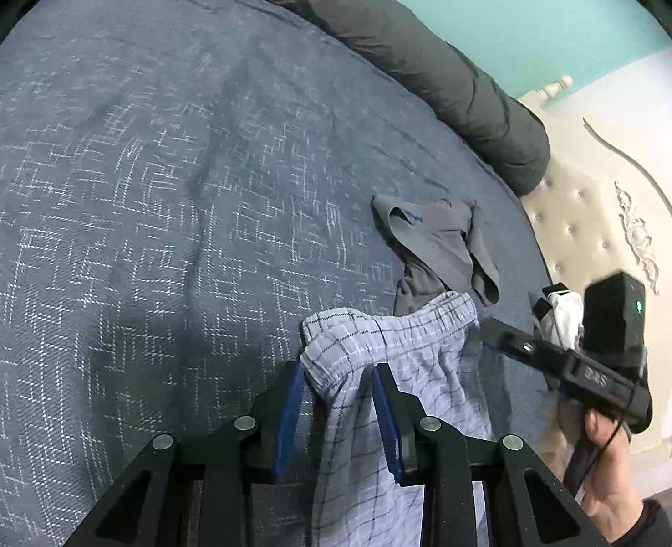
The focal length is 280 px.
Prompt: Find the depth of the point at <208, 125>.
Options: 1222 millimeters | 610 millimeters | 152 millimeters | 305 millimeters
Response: 152 millimeters

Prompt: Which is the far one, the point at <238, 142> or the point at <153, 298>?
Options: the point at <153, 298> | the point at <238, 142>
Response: the point at <238, 142>

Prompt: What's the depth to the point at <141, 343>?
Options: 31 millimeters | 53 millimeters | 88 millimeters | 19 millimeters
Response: 88 millimeters

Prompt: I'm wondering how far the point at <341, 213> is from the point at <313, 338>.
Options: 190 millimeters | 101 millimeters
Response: 101 millimeters

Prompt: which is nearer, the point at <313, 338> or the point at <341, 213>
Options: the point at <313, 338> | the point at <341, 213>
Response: the point at <313, 338>

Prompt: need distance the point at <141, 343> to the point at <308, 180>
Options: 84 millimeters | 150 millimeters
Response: 150 millimeters

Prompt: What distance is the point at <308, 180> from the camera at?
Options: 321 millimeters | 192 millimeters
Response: 192 millimeters

